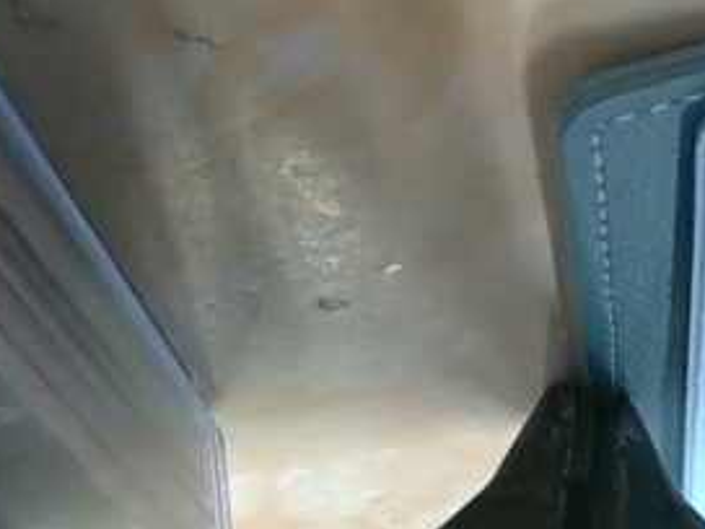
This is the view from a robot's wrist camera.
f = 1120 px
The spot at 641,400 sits 13.3 centimetres from the camera.
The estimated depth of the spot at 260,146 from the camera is 9.9 centimetres.
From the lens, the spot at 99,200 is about 10.3 centimetres away.
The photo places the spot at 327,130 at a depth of 9.8 centimetres.
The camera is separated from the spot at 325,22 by 8.8 centimetres.
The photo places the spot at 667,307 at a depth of 11.8 centimetres.
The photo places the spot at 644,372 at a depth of 12.8 centimetres.
